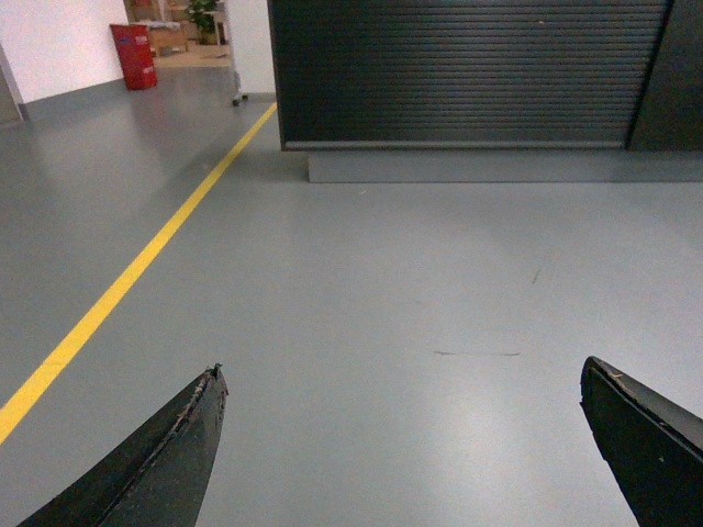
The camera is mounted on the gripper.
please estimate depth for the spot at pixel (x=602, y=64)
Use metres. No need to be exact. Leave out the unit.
1.5
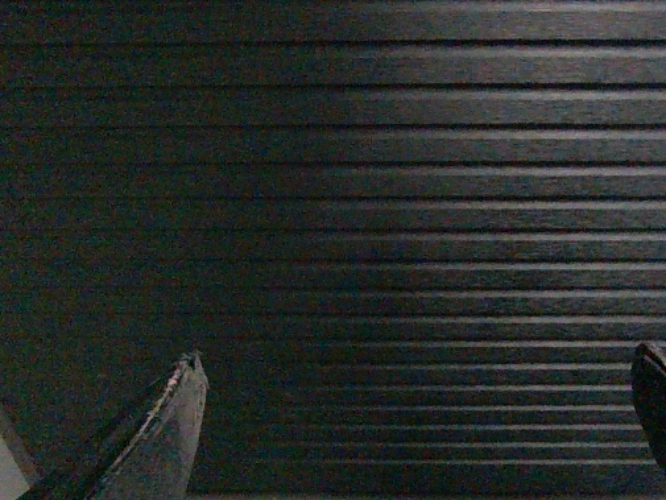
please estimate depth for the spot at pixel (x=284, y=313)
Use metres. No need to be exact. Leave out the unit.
0.4
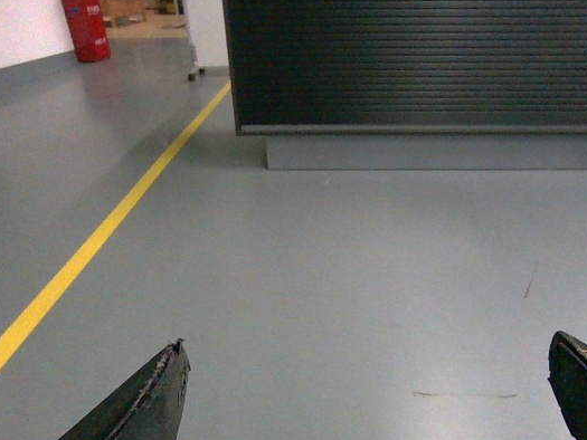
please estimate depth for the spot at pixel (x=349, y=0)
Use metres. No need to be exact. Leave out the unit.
1.4
